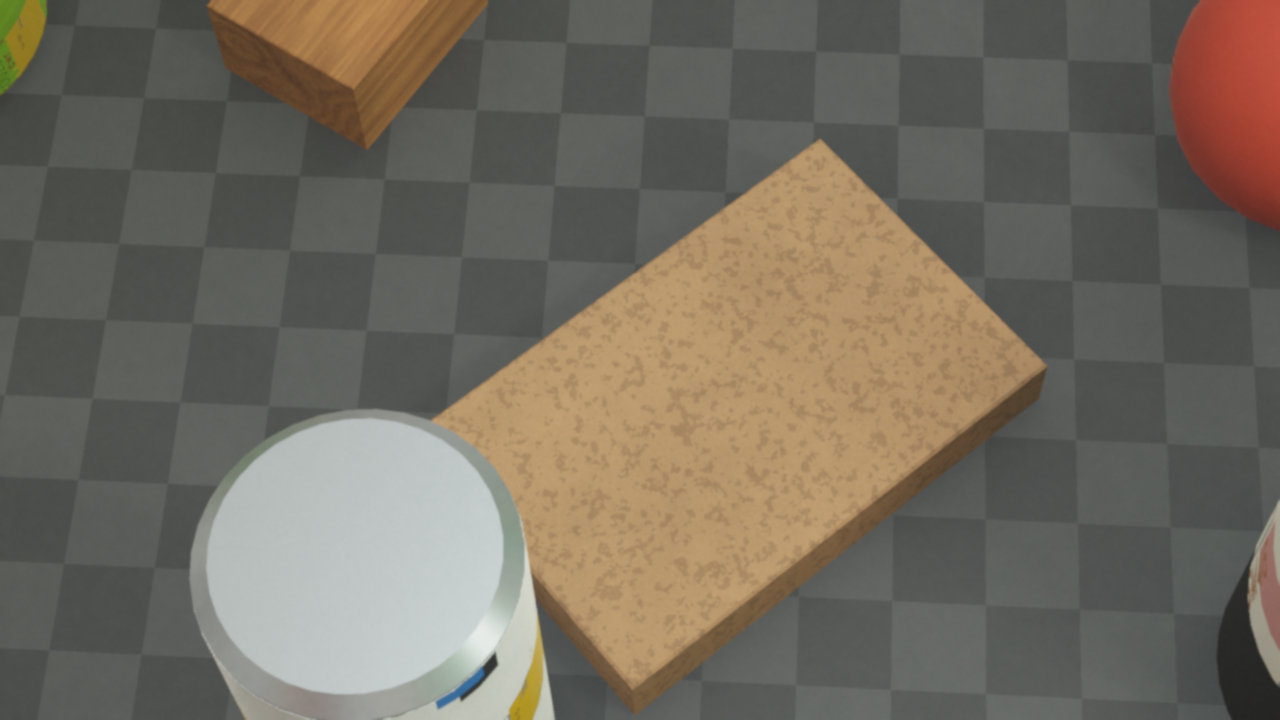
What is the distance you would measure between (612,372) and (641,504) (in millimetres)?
36

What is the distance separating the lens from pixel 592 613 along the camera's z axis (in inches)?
23.40

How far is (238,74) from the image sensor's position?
0.69m

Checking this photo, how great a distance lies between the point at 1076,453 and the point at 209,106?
9.82 inches

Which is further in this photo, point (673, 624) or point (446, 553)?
point (673, 624)

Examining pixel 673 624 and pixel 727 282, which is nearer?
pixel 673 624

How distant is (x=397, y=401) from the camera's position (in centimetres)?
64.3

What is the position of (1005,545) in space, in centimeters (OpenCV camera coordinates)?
(9.0, 4.6, 62.1)

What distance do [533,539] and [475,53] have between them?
0.507ft

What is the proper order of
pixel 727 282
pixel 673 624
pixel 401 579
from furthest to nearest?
1. pixel 727 282
2. pixel 673 624
3. pixel 401 579

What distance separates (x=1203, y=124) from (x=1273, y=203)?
26mm

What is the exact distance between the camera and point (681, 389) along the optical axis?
620 millimetres

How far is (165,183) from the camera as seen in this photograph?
673mm

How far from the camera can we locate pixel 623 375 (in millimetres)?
622

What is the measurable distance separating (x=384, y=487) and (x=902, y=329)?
17.5 centimetres

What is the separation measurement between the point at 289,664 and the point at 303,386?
6.77 inches

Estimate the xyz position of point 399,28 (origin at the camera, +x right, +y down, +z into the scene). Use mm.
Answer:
(-63, -86, 658)

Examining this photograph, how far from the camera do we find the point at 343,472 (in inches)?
19.69

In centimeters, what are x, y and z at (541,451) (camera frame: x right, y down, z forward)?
(-2.4, 2.2, 61.3)

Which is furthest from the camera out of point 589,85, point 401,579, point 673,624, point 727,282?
point 589,85

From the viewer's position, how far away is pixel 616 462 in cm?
61.2

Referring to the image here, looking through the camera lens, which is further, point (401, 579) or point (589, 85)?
point (589, 85)

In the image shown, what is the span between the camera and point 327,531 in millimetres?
494
